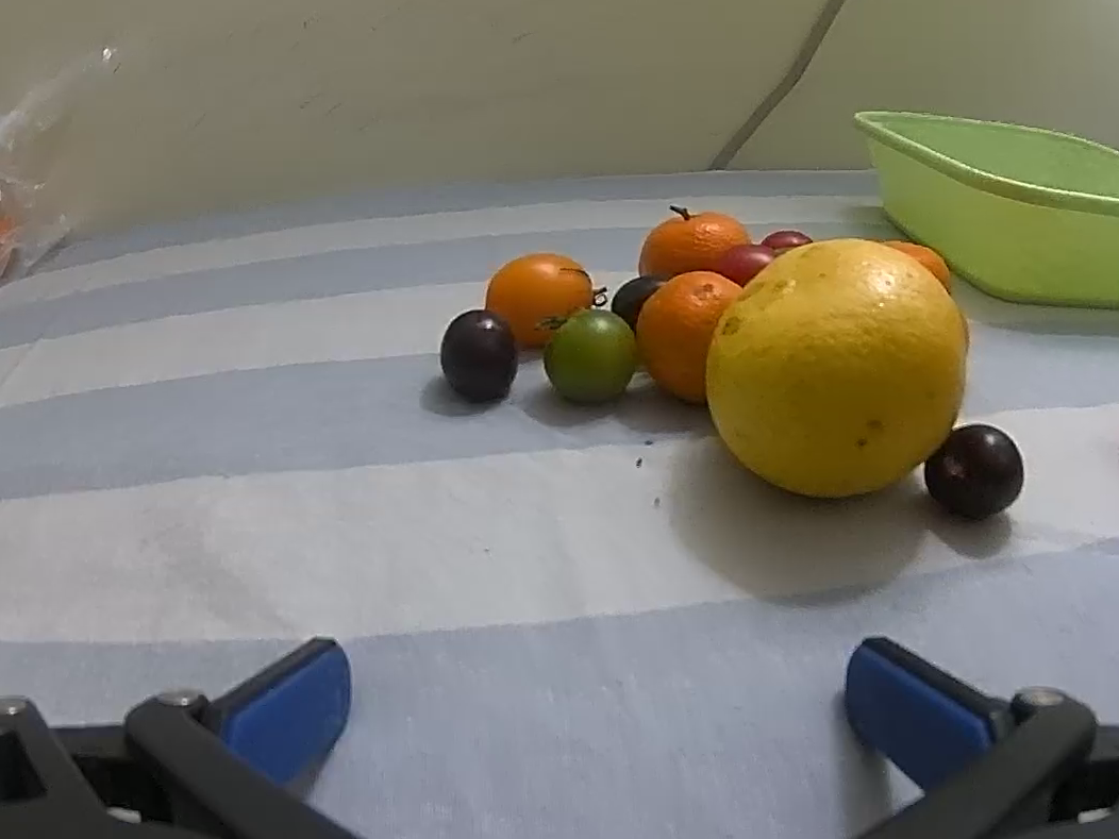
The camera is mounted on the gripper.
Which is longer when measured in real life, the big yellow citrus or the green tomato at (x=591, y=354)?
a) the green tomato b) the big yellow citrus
b) the big yellow citrus

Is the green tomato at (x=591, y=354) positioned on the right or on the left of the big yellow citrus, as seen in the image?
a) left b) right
a) left

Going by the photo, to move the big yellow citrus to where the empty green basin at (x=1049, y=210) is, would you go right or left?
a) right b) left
a) right

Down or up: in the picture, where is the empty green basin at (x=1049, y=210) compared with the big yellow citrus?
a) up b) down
a) up

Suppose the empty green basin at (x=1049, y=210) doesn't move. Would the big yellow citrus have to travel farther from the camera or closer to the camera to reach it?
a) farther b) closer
a) farther

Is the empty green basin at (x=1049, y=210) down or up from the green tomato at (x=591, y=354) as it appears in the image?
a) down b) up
b) up

